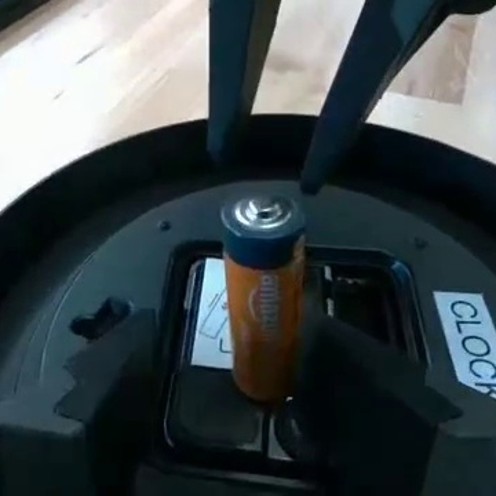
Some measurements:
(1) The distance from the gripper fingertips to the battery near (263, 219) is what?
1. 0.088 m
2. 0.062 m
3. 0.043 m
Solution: 3
